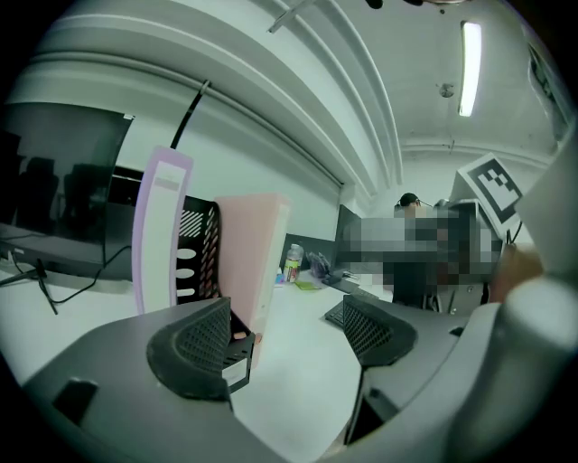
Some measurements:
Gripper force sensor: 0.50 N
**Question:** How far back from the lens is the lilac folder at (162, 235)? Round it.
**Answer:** The camera is separated from the lilac folder at (162, 235) by 9 centimeters.

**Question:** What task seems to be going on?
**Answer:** The gripper seems to be handling folders at a black rack on the desk.

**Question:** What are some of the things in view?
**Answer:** Folders, a black rack, a monitor, a can, a keyboard

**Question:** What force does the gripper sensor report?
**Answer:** 0.50 N

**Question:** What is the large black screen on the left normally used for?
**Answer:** Displaying images from a computer

